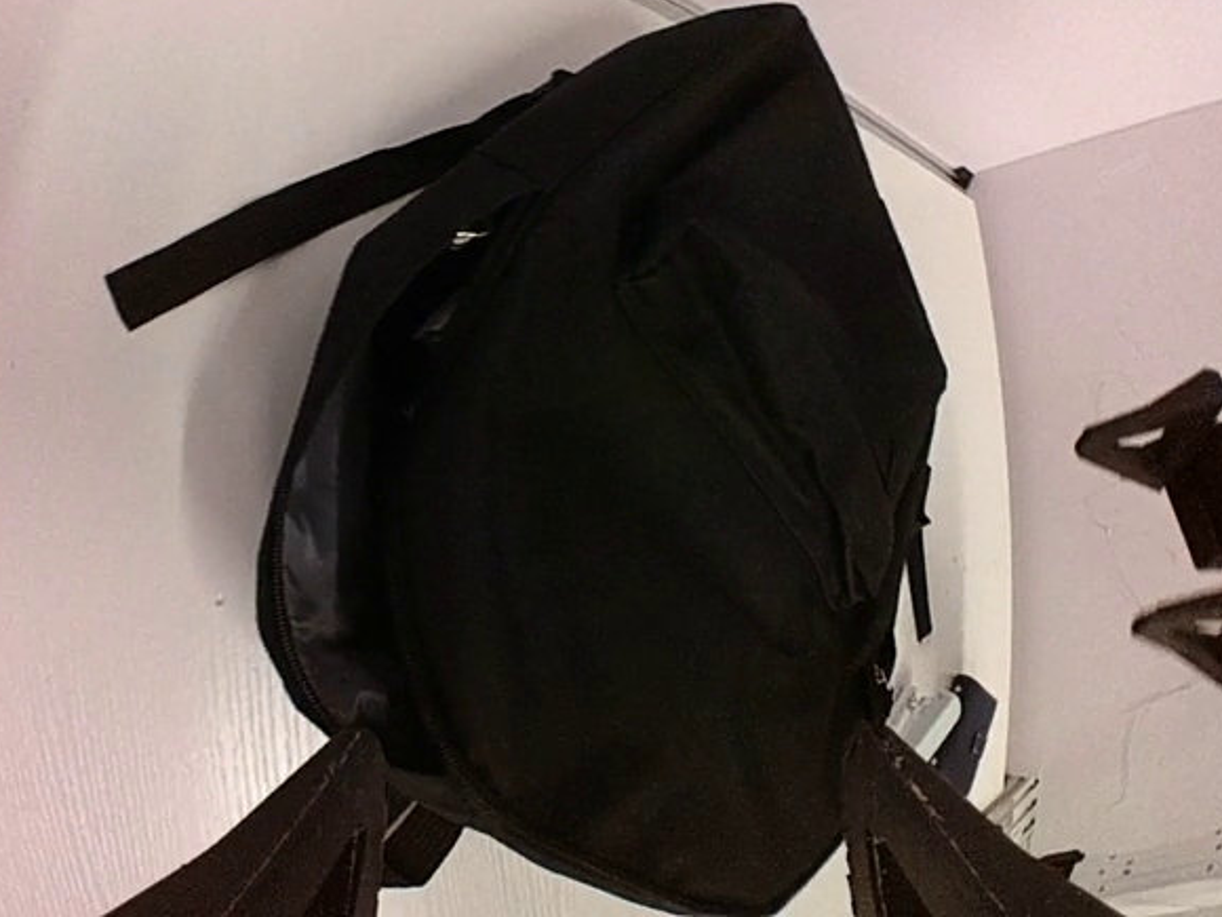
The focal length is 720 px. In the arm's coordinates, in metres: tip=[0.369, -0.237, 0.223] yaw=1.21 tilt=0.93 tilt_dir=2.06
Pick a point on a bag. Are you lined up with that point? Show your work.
Bag: pixel (597, 506)
Spot straight below the gripper: (313, 635)
Offset right in the image ≈ 0.098 m
Offset up in the image ≈ 0.044 m
Image right, in the arm's axes = (cos(yaw), sin(yaw)) = (cos(1.21), sin(1.21)) = (0.353, 0.936)
Image up, in the arm's axes = (-sin(yaw), cos(yaw)) = (-0.936, 0.353)
Move = offset right × image right + offset up × image up = 0.098 × (0.353, 0.936) + 0.044 × (-0.936, 0.353) = (-0.007, 0.107) m
New position = tip + move = (0.369, -0.237) + (-0.007, 0.107) = (0.362, -0.130) m
Length of the move = √((-0.007)² + 0.107²) = 0.107 m
Lined up (within 0.02 m)? 0.107 ≥ 0.02, so no
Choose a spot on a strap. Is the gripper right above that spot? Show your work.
Strap: pixel (285, 220)
Spot straight below the gripper: (313, 635)
Offset right in the image ≈ -0.006 m
Offset up in the image ≈ 0.163 m
Image right, in the arm's axes = (cos(yaw), sin(yaw)) = (cos(1.21), sin(1.21)) = (0.353, 0.936)
Image up, in the arm's axes = (-sin(yaw), cos(yaw)) = (-0.936, 0.353)
Move = offset right × image right + offset up × image up = -0.006 × (0.353, 0.936) + 0.163 × (-0.936, 0.353) = (-0.155, 0.052) m
New position = tip + move = (0.369, -0.237) + (-0.155, 0.052) = (0.214, -0.185) m
Length of the move = √((-0.155)² + 0.052²) = 0.163 m
Lined up (within 0.02 m)? 0.163 ≥ 0.02, so no
